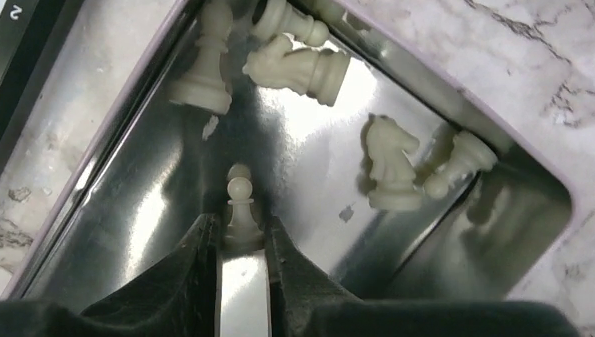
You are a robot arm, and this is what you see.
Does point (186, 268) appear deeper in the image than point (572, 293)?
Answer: No
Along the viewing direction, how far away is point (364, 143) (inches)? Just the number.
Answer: 6.1
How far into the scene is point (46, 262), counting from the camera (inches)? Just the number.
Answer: 6.0
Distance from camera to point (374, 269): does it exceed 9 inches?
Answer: No
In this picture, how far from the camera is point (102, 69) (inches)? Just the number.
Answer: 5.5
